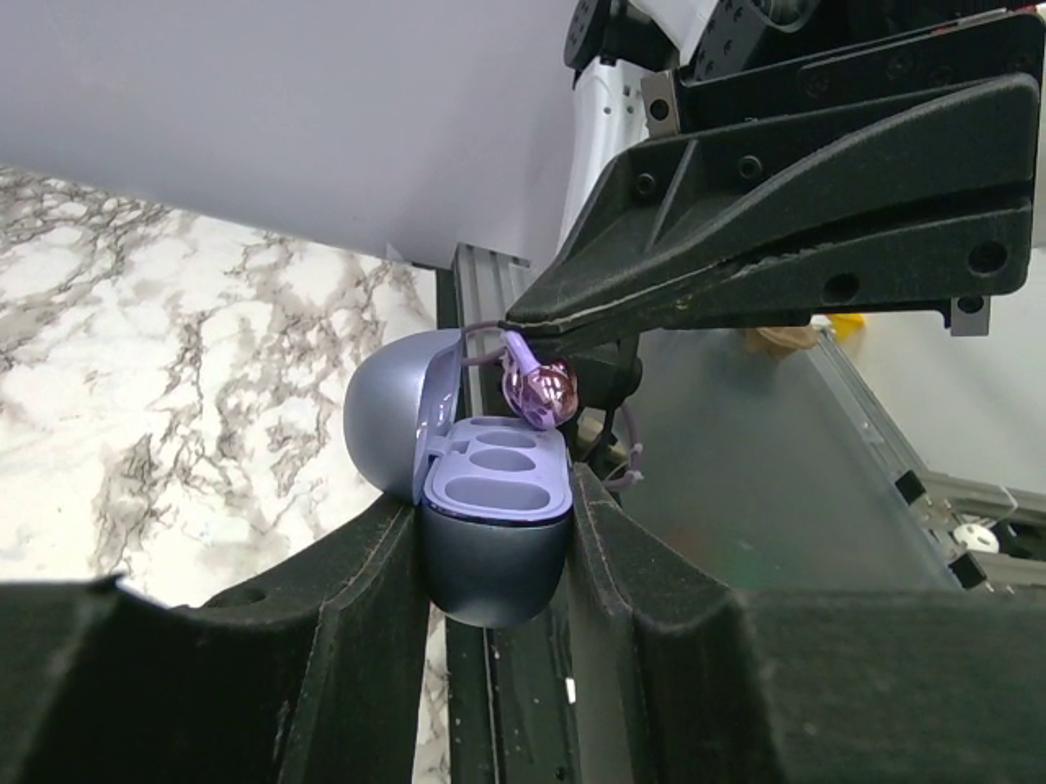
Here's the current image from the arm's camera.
1. The length of the shiny purple earbud located at (540, 391) is what (cm)?
1.9 centimetres.
2. How far off is the shiny purple earbud located at (540, 391) from whoever took this picture?
Options: 13.9 centimetres | 6.6 centimetres | 1.5 centimetres | 3.1 centimetres
13.9 centimetres
3. Could you tell me the width of the shiny purple earbud located at (540, 391) (cm)?
1.3 centimetres.
4. Tell me the distance from the camera to the lavender charging case located at (484, 481).
Options: 24.0 centimetres | 7.9 centimetres | 11.4 centimetres | 16.6 centimetres
11.4 centimetres
